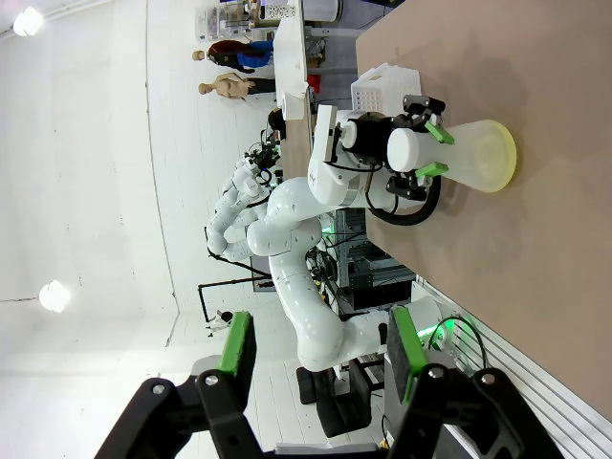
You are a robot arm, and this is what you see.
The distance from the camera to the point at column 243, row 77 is 168.4in.
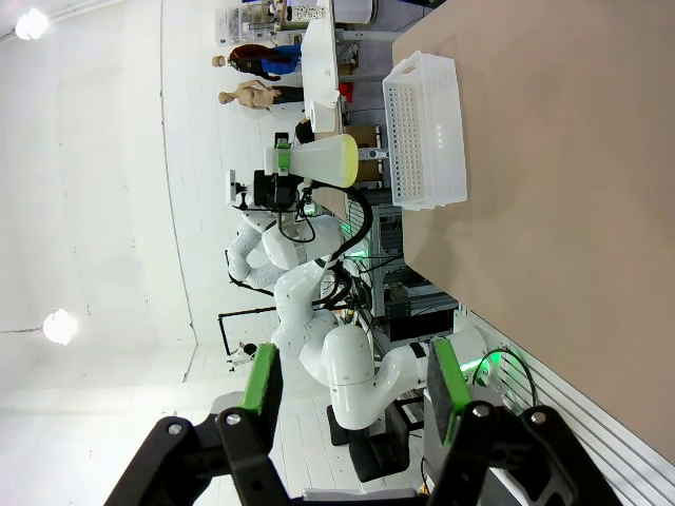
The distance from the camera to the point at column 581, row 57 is 13.3in.
